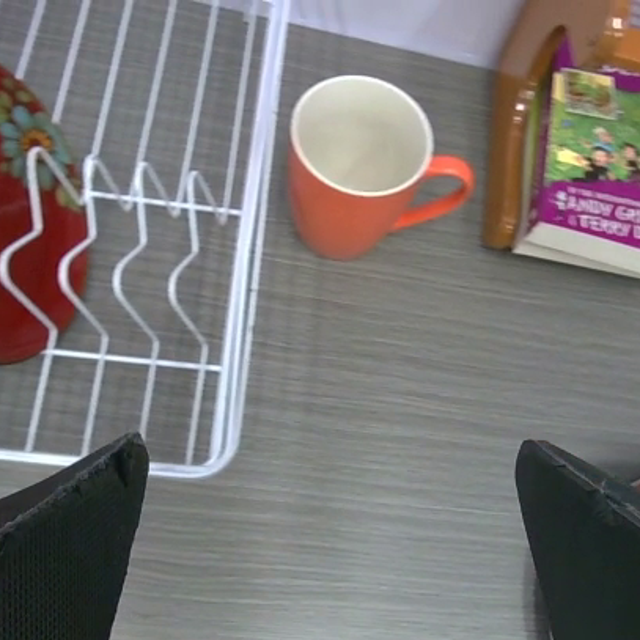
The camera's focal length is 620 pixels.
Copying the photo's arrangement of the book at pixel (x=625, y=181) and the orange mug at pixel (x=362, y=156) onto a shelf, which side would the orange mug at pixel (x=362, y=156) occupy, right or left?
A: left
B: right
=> A
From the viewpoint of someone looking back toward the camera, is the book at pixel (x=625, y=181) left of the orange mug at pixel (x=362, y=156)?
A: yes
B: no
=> A
